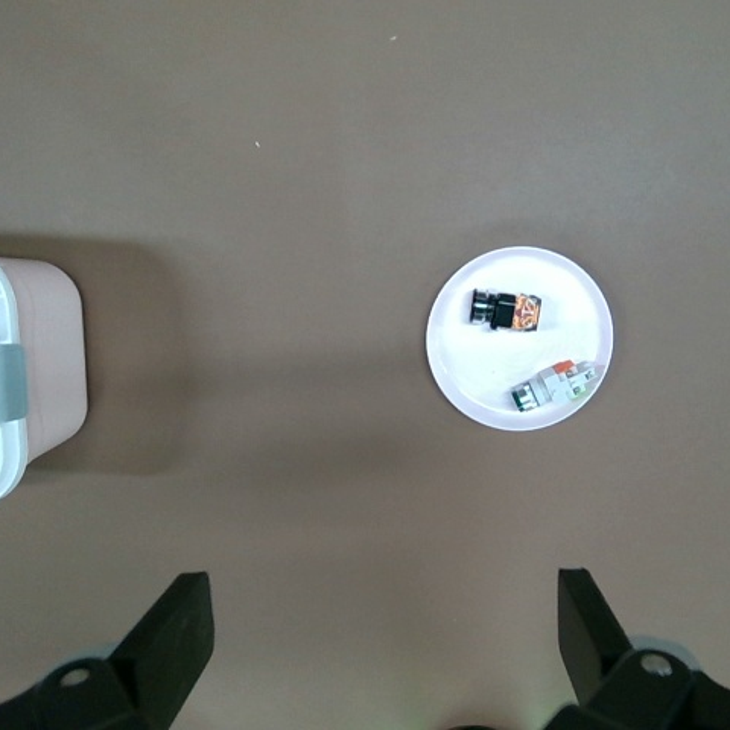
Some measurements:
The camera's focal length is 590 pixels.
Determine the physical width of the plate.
180 mm
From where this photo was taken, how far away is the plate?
586 mm
